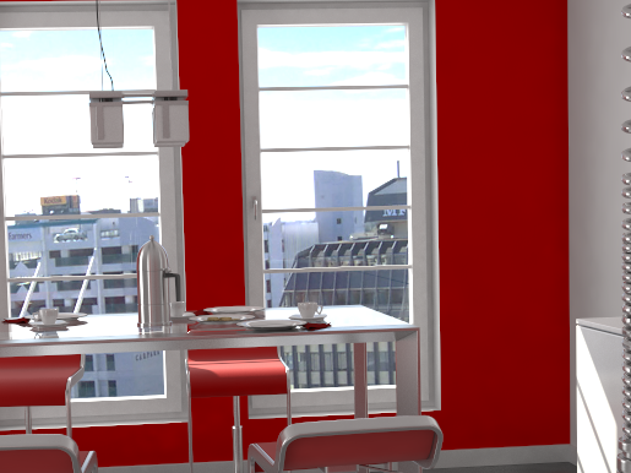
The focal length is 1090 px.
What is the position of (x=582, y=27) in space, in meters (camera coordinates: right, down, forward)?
(1.31, -1.03, 5.55)

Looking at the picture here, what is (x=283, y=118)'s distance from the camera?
5.60 meters

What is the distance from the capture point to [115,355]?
5471 mm

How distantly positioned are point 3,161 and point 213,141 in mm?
1059

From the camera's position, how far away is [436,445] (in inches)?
103

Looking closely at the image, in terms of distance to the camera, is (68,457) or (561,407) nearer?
(68,457)

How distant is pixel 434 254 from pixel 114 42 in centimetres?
196

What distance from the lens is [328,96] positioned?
18.5 ft

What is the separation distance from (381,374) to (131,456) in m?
1.37

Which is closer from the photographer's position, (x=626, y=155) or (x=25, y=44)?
(x=626, y=155)

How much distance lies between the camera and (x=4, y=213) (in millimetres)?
5343

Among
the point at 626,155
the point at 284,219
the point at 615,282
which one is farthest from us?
the point at 284,219

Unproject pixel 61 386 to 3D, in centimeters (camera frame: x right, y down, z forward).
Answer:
(-95, 56, 401)

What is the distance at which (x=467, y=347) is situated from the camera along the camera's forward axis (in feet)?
18.6

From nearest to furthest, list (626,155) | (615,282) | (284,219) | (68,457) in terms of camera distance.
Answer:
(626,155)
(68,457)
(615,282)
(284,219)

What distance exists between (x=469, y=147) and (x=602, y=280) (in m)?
0.93

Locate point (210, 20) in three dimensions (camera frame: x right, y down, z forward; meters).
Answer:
(-0.52, -1.07, 5.40)

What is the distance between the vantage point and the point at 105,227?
5.45m

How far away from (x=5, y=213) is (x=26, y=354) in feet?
7.94

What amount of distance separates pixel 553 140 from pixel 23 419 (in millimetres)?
3062

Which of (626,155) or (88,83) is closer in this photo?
(626,155)

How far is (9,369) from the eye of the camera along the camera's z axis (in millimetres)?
4297

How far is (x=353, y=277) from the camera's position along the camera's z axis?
5.68m
